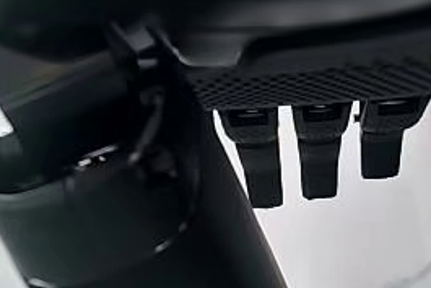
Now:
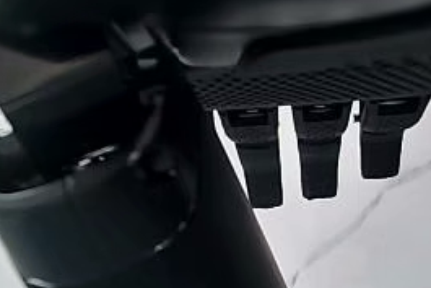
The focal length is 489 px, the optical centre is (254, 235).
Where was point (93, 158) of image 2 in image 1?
on the gripper
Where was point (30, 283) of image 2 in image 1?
on the gripper
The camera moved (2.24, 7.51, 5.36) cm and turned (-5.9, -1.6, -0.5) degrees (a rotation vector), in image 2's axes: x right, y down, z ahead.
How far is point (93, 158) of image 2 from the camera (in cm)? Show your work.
Same point in image 1: it moves with the camera, so can't triangulate
Depth by eye ≈ 5.7 cm
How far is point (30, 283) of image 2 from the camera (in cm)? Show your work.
Same point in image 1: it moves with the camera, so can't triangulate
Depth by eye ≈ 6.0 cm
